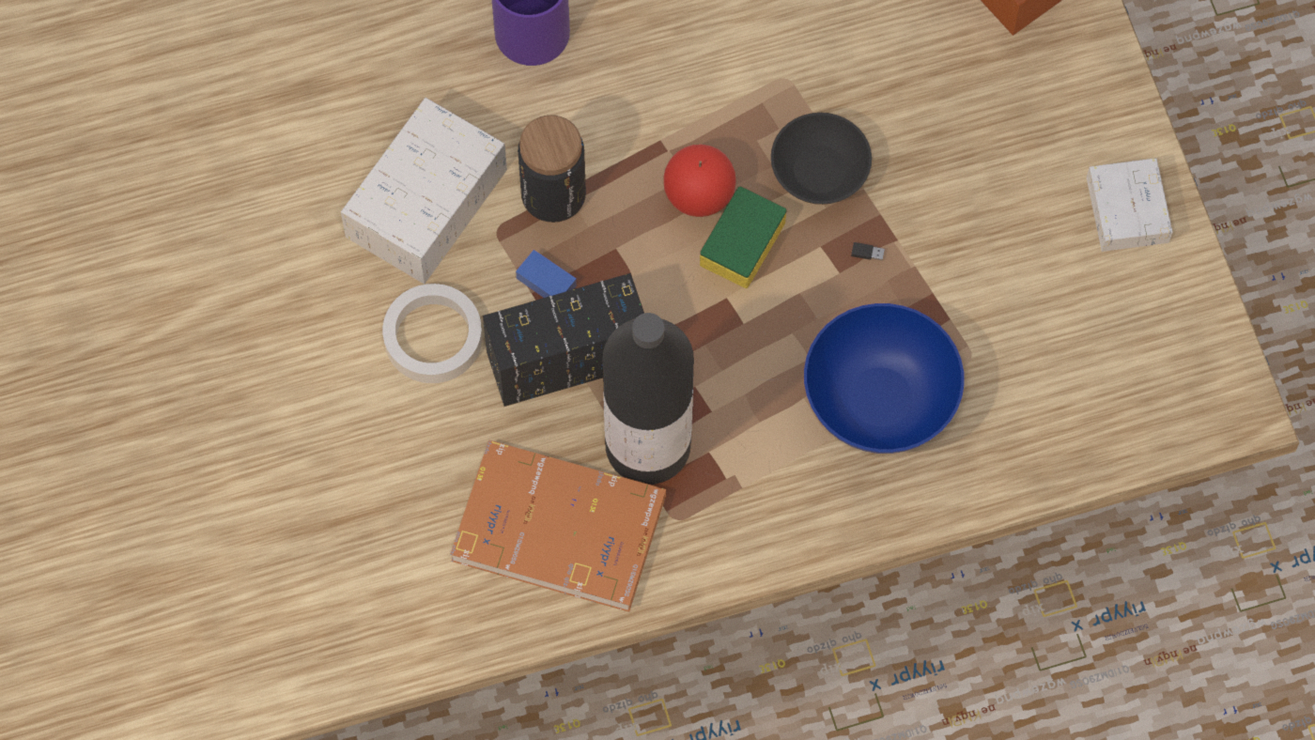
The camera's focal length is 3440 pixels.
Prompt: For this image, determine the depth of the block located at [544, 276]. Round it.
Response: The block located at [544, 276] sits about 12 feet away.

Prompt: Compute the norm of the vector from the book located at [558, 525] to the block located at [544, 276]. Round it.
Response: Somewhere around 1 foot.

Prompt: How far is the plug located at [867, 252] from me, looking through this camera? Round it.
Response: I'd estimate 12 feet.

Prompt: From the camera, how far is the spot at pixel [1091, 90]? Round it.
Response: The camera is 12 feet from the spot at pixel [1091, 90].

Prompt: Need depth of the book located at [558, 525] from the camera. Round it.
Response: Estimated at 11 feet.

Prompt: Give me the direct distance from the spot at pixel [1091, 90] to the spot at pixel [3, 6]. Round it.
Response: Roughly 4 feet.

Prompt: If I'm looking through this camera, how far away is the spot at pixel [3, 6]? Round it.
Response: It's roughly 12 feet from the lens.

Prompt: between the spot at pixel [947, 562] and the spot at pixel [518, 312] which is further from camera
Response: The spot at pixel [947, 562] sits farther back.

